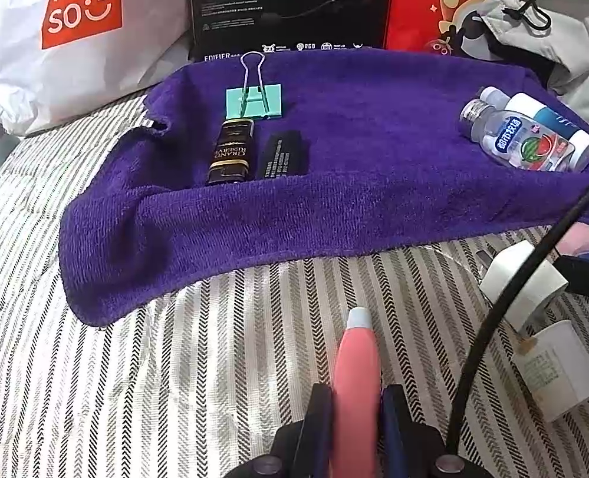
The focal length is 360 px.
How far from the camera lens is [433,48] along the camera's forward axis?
0.346 metres

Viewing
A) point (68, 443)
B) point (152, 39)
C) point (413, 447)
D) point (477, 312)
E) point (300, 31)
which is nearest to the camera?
point (413, 447)

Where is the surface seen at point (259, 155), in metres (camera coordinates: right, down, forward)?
(-0.023, -0.053, 0.226)

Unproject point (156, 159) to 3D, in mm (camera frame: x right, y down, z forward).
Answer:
(-75, -45, 185)

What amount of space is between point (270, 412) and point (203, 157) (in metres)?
0.166

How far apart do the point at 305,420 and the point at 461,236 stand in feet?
0.409

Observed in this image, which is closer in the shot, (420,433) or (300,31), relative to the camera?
(420,433)

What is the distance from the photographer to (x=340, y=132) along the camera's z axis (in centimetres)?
24.2

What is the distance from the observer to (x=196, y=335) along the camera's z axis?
0.466 ft

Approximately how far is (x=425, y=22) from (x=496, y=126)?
20.4 centimetres

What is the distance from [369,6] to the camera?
0.333 meters

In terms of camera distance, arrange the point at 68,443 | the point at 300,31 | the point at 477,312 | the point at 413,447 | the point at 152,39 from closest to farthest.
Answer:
the point at 413,447 < the point at 68,443 < the point at 477,312 < the point at 152,39 < the point at 300,31

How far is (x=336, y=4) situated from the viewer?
331 mm

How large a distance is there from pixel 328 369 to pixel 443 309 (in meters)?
0.058

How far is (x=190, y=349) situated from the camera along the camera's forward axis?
13.7 centimetres

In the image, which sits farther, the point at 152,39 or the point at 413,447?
the point at 152,39

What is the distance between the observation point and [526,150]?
7.54 inches

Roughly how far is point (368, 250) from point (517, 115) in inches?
5.89

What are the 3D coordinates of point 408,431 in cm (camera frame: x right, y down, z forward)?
(2.9, 5.1, 8.2)

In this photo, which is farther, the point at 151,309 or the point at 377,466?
the point at 151,309

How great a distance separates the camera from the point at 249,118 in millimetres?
258

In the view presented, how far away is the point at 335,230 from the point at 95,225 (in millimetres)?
103

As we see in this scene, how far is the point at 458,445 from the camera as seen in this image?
0.323 feet
